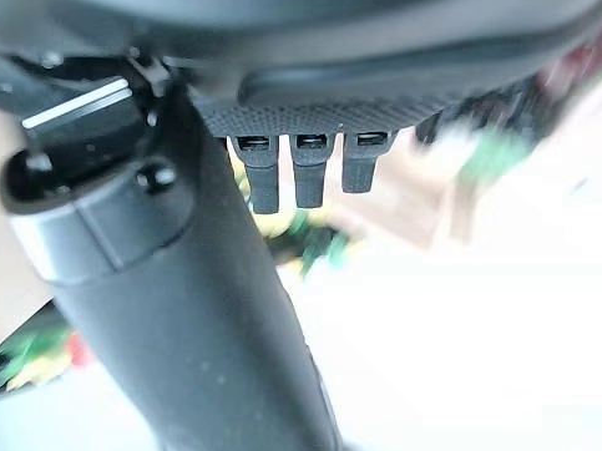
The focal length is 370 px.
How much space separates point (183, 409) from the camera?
2.72 inches

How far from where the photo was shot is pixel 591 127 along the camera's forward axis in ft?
0.838

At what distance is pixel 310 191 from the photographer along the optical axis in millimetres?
158

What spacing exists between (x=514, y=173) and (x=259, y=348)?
28.7cm

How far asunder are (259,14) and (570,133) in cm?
28.7

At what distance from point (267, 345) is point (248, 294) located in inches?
0.53

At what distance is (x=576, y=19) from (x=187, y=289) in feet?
0.216

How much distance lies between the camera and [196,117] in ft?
0.197

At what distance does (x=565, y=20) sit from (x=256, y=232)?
0.183 feet

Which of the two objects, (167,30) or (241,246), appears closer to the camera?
(167,30)

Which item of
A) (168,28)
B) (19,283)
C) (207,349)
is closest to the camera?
(168,28)

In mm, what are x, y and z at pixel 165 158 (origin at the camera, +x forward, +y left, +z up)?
(52, 20, 10)

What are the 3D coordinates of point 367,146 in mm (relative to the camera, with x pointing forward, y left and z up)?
(122, -20, 25)

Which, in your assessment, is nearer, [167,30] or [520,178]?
[167,30]

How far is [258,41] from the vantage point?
1.88 inches

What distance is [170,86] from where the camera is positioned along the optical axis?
0.056 m

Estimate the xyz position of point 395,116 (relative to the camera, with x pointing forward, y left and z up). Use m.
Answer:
(0.081, -0.019, 0.022)

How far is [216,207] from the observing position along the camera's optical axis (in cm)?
6.2

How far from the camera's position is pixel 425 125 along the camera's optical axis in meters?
0.324

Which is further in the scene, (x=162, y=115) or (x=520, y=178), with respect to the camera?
(x=520, y=178)

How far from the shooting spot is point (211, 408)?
0.072m

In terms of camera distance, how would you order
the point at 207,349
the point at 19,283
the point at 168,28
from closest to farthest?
the point at 168,28 → the point at 207,349 → the point at 19,283

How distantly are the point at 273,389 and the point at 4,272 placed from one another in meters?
0.236
